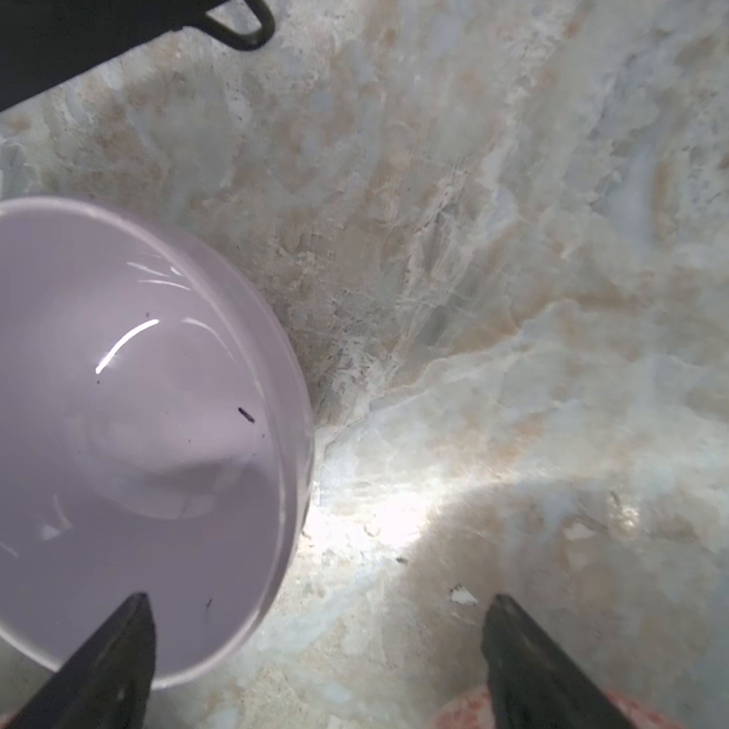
My fingers vs the lavender bowl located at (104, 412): how far apart, left to right, in inches? Leave out the unit. Count right as positive. Answer: -3.4
What is the distance between the camera and the lavender bowl, in inches? Leave out the unit. Answer: 6.9
